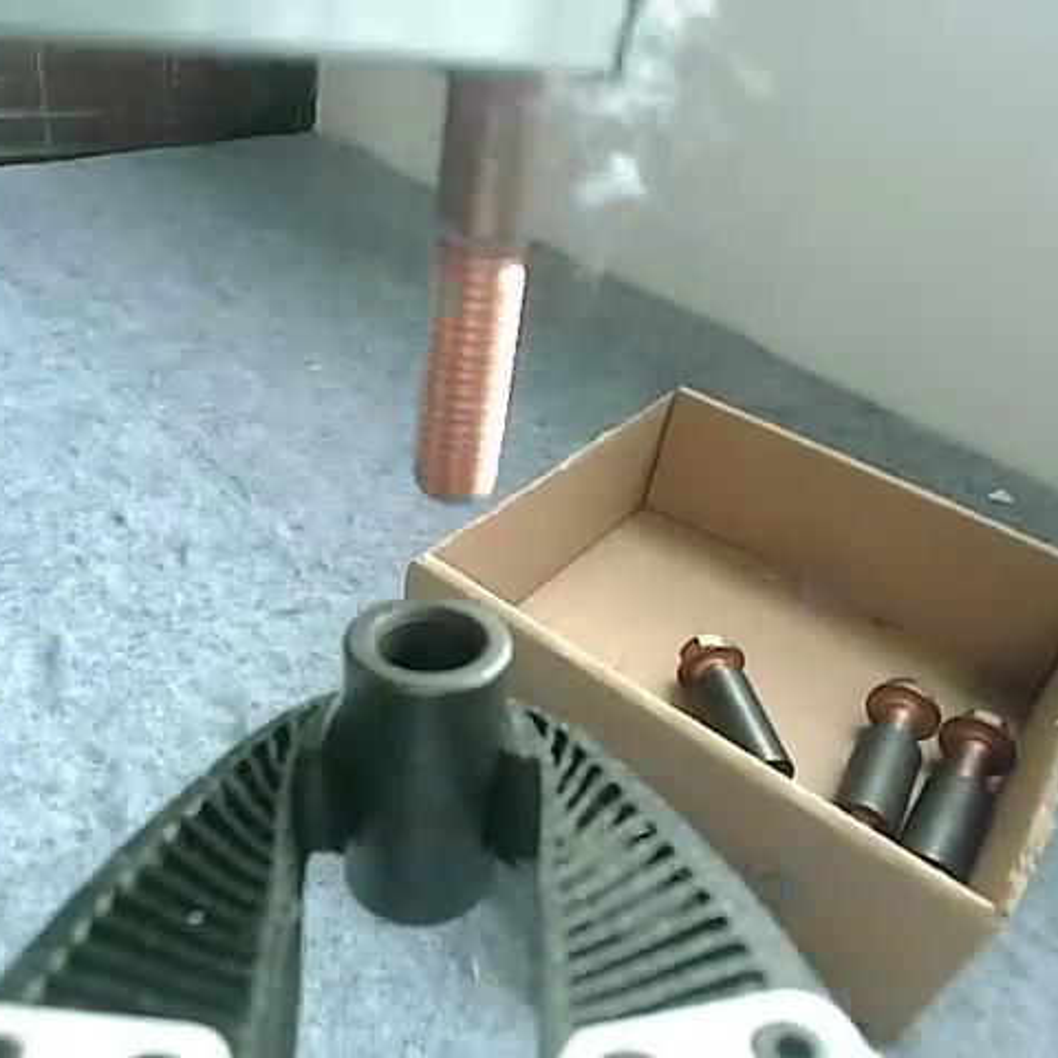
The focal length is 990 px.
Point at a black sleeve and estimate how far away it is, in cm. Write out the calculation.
Pixel: (422, 761)
Edges: (418, 600), (418, 924)
Size in the image = 924 - 600 = 324 px
Real size ≈ 3.8 cm
Depth = focal length · real size / size in the image = 990 · 3.8 / 324 = 11.6 cm
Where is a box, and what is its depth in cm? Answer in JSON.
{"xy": [860, 497], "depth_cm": 32.9}
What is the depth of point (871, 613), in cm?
34.3
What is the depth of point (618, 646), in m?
0.315
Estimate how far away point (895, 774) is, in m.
0.266
